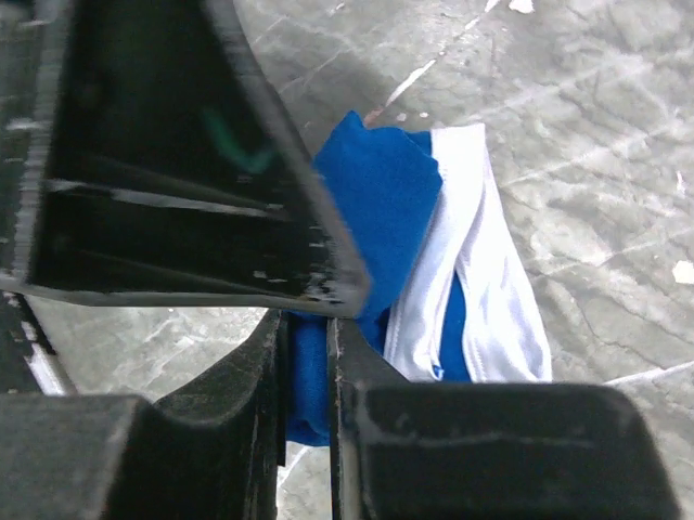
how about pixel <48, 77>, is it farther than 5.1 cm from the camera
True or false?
true
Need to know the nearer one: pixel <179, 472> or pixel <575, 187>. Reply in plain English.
In the depth comparison of pixel <179, 472> and pixel <575, 187>, the closer one is pixel <179, 472>.
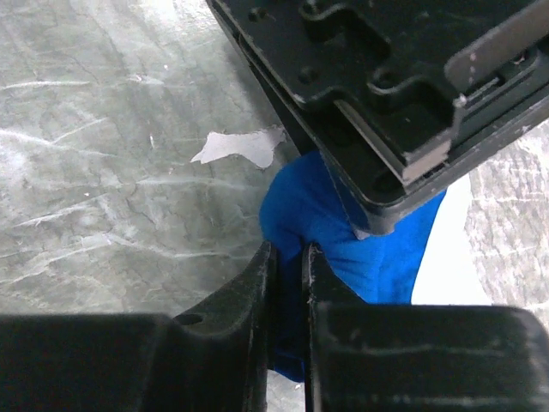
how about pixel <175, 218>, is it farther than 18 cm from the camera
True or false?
false
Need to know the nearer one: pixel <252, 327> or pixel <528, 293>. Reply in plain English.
In the depth comparison of pixel <252, 327> and pixel <528, 293>, the closer one is pixel <252, 327>.
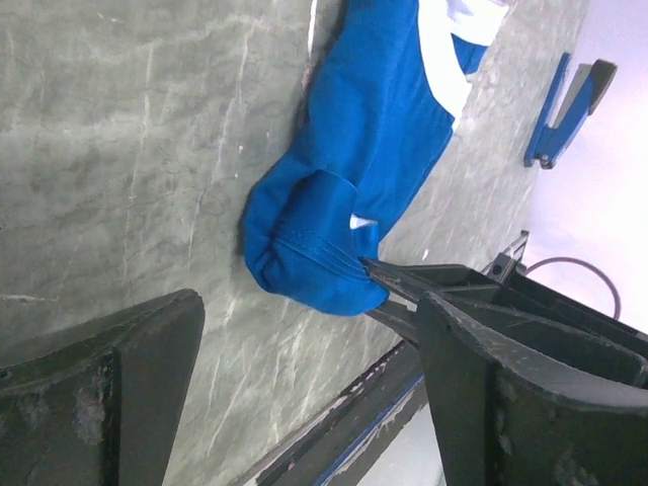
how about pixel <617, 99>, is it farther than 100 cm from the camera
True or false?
false
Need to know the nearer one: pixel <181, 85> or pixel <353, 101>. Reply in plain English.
In the depth comparison of pixel <181, 85> and pixel <353, 101>, the closer one is pixel <181, 85>.
